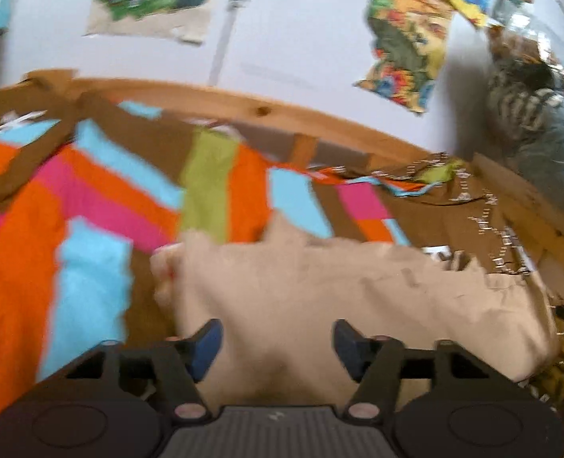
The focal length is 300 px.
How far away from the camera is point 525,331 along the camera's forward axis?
0.35m

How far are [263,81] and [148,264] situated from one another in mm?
475

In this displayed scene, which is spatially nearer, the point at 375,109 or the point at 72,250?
the point at 72,250

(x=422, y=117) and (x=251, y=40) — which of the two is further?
(x=422, y=117)

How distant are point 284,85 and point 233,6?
0.21 meters

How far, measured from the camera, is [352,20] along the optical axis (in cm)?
54.5

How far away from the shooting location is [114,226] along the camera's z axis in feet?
0.87

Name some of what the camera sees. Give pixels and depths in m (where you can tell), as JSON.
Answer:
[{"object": "large beige garment", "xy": [334, 288]}, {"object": "bright striped cover", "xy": [87, 217], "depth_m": 0.244}, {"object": "wooden bed rail", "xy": [235, 100], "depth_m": 0.526}]

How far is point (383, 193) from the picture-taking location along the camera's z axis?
0.61 m

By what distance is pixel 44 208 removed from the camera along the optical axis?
0.696ft

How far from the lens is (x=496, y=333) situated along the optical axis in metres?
0.35

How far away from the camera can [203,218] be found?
0.39 m

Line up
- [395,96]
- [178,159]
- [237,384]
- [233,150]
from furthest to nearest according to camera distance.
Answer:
1. [395,96]
2. [233,150]
3. [178,159]
4. [237,384]

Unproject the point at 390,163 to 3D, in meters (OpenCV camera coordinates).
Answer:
(0.258, -0.160, 0.670)

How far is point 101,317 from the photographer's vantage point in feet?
0.61

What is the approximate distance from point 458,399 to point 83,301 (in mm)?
229

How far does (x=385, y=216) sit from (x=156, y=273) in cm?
43.1

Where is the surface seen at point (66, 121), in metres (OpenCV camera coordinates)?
(-0.264, -0.140, 0.281)
